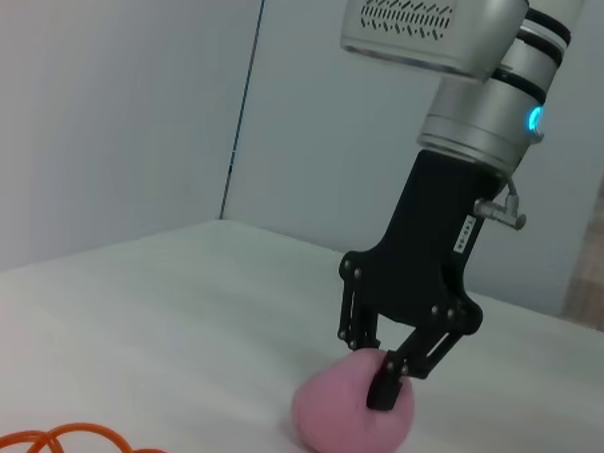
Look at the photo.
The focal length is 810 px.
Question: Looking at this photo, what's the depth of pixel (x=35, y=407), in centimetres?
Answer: 43

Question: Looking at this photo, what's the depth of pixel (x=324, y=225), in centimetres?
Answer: 88

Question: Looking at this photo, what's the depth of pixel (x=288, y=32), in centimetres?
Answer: 85

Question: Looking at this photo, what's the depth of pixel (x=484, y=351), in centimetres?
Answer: 65

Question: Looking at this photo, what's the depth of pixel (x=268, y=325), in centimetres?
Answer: 61

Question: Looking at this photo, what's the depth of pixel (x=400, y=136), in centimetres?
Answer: 84

